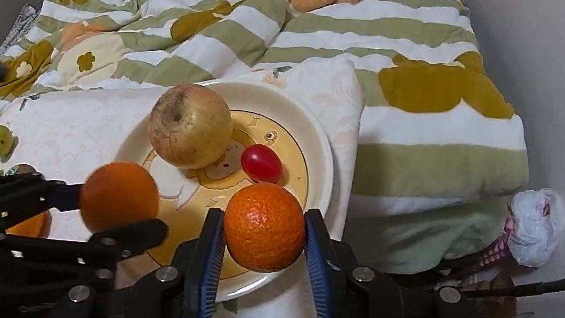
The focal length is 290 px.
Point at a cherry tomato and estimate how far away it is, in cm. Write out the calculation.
Pixel: (260, 162)
Endpoints: (240, 160), (282, 165)
Size in the image = √((282 − 240)² + (165 − 160)²) = 42 px
Physical size ≈ 3.3 cm
Depth = focal length × physical size / size in the image = 290 × 3.3 / 42 = 22.8 cm
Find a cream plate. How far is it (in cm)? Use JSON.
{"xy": [270, 117], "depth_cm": 27.3}
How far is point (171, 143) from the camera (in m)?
0.218
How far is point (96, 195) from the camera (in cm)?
16.0
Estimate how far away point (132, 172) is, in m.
0.175
